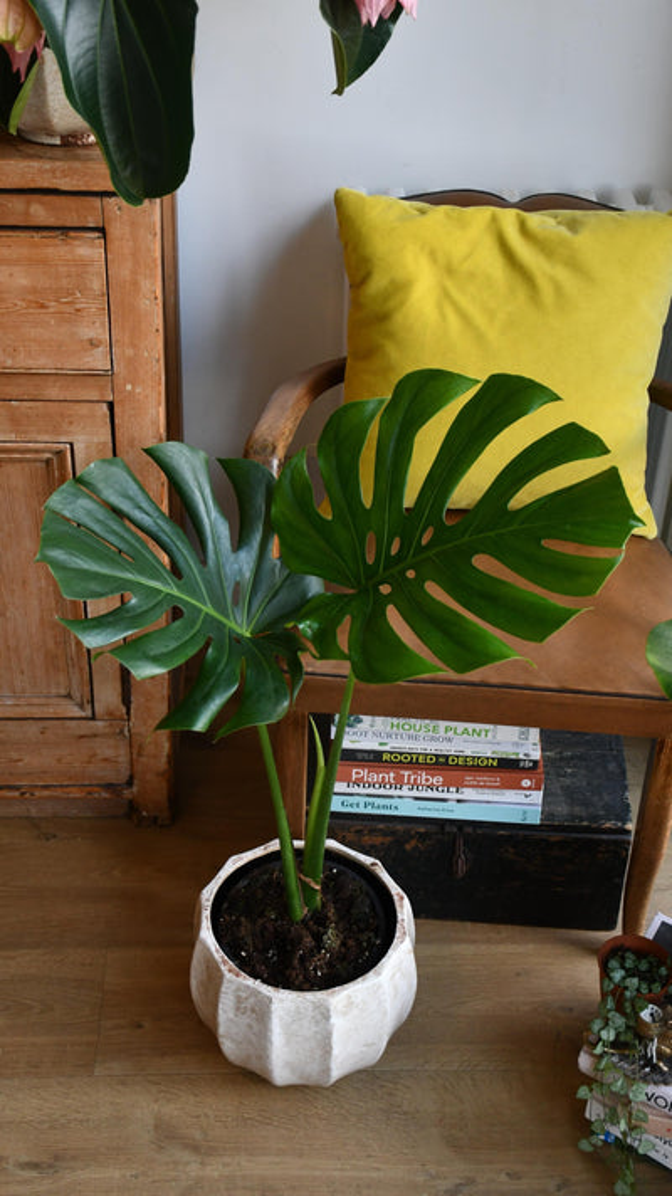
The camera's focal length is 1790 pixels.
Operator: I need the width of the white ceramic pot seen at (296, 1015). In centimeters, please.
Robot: ~23 cm
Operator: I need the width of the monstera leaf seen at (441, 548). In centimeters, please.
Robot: ~32 cm
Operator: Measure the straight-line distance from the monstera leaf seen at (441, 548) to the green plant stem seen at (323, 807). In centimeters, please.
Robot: ~33 cm
